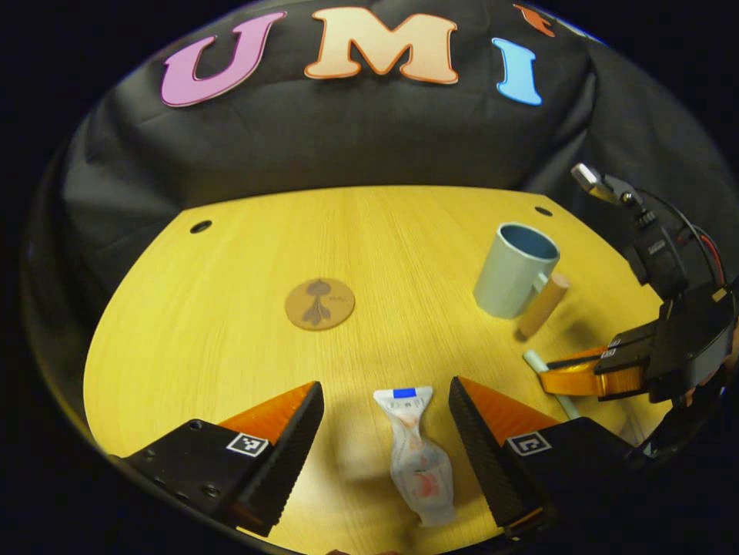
Which is the closer of the two, the white toothpaste tube located at (419, 455) or the desktop located at (226, 347)?
[A] the white toothpaste tube
[B] the desktop
A
Give me the range from the camera to the cup located at (516, 270).
[A] 35 cm
[B] 13 cm
[C] 21 cm
C
At what distance from the camera does the point at (271, 136) appear?
[A] 21 cm
[B] 99 cm
[C] 45 cm
[D] 216 cm
C
camera to the round brown coaster located at (319, 304) distance pls
[A] 20 cm
[B] 29 cm
[C] 10 cm
[D] 15 cm
B
